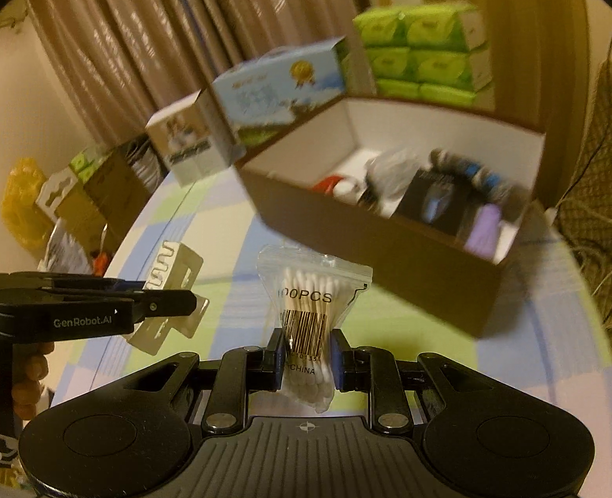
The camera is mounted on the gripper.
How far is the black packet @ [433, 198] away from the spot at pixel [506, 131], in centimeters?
It's about 14.7 cm.

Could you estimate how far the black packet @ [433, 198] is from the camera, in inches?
Somewhere near 12.8 in.

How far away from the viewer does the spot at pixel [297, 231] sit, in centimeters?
The depth is 37.7 cm.

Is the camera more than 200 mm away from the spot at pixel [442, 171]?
Yep.

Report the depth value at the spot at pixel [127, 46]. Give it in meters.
1.105 m.

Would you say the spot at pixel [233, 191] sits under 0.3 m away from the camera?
Nope.

